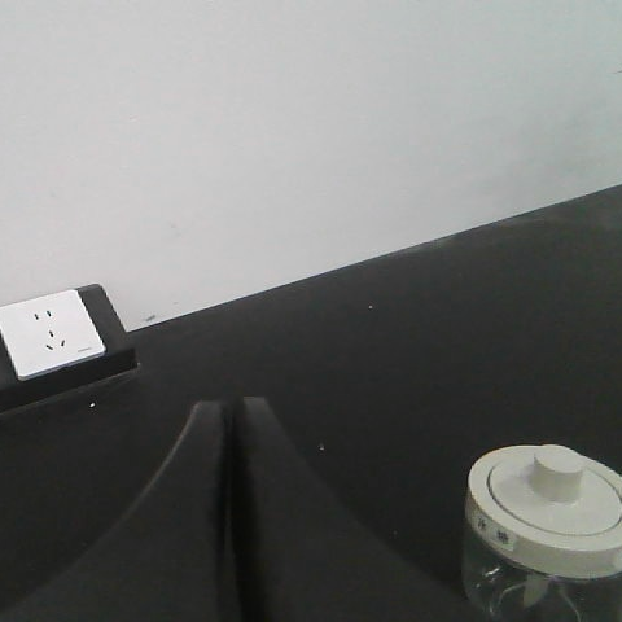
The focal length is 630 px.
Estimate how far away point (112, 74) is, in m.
0.64
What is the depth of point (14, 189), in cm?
62.6
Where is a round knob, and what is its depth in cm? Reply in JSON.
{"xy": [559, 465], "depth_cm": 30.1}
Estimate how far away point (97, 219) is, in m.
0.68
